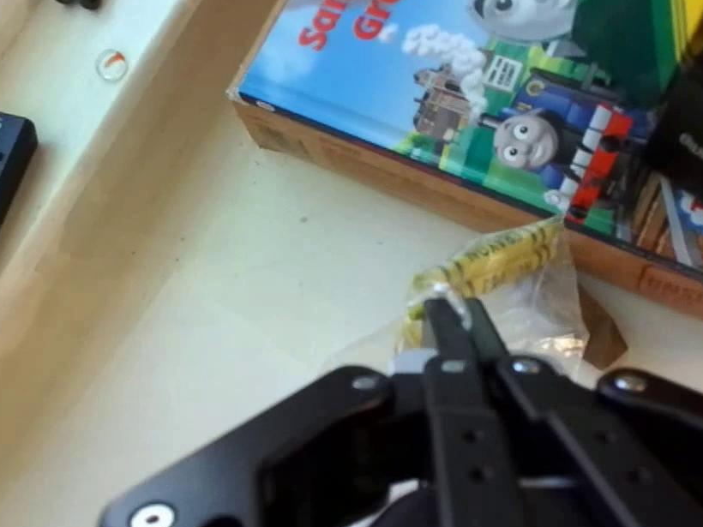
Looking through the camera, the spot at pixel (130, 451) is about 34.7 cm away.
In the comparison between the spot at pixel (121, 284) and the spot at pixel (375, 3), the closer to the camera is the spot at pixel (375, 3).
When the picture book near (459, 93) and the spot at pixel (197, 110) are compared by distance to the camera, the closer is the picture book near (459, 93).
